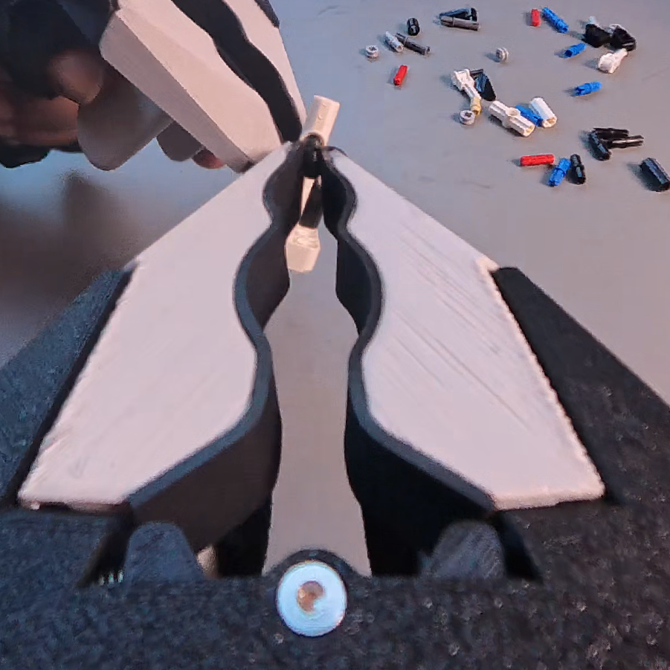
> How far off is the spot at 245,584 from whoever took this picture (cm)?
5.9 centimeters.
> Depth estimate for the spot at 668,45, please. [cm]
32.9 centimeters.
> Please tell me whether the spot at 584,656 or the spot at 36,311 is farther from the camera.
The spot at 36,311.
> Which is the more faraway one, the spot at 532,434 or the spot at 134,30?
The spot at 134,30.
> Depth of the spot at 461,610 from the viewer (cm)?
5.7 centimeters.
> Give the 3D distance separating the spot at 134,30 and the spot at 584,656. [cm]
14.9 centimeters.
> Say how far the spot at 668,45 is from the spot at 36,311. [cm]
36.5 centimeters.
